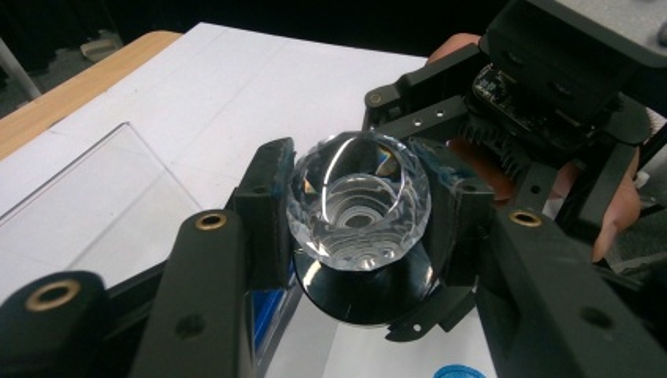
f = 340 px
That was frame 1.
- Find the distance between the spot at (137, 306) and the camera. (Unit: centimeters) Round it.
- The spot at (137, 306) sits about 7 cm away.
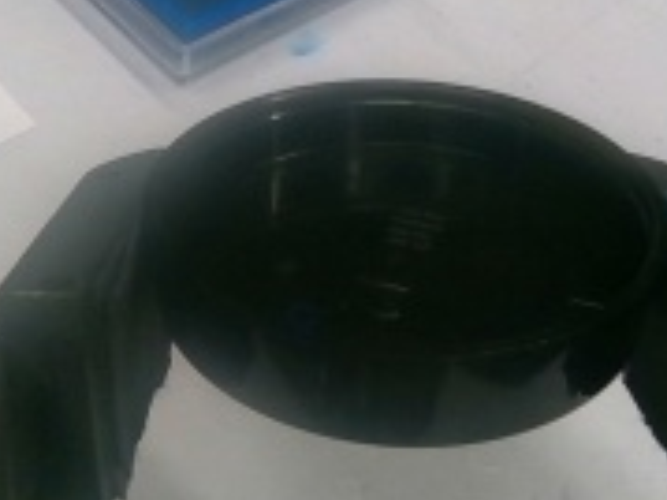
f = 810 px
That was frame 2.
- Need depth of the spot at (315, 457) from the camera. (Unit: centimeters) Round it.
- The camera is 16 cm from the spot at (315, 457).
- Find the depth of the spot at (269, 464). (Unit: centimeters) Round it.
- Close to 16 cm.
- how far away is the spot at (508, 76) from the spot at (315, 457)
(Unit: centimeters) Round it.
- About 13 cm, straight-line.
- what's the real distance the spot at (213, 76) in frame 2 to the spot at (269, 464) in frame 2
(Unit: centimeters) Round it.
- My estimate is 10 cm.
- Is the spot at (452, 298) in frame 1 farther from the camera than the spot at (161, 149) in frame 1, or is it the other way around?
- Probably the spot at (161, 149) in frame 1.
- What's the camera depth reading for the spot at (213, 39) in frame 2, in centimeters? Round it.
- 21 cm, roughly.
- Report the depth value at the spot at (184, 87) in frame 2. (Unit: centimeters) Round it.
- Close to 21 cm.
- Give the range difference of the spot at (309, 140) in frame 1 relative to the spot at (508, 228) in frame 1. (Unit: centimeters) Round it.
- By about 27 cm.
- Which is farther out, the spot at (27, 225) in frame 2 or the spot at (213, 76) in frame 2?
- The spot at (213, 76) in frame 2, by depth.
